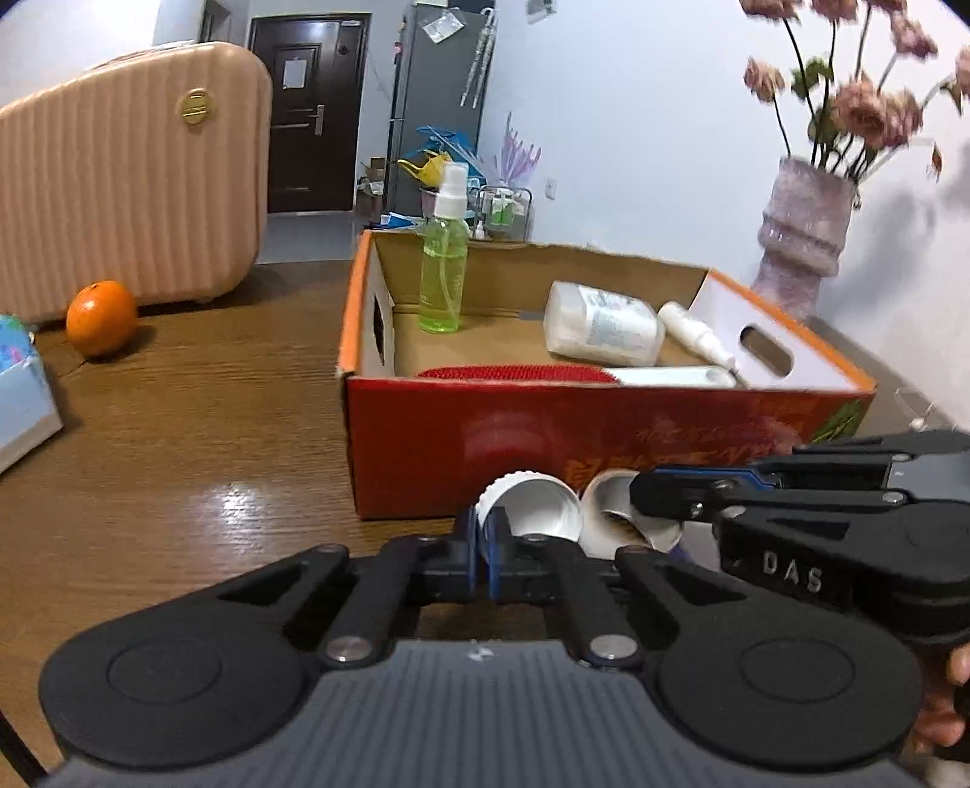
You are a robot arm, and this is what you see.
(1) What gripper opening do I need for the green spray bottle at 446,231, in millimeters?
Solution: 31 mm
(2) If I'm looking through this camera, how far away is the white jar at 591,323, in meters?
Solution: 0.310 m
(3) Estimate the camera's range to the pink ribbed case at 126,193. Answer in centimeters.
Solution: 25.2 cm
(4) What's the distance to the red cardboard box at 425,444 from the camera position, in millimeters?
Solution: 165 mm
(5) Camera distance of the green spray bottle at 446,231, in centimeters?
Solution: 30.2 cm
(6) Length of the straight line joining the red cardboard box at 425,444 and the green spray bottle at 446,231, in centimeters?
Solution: 19.4 cm
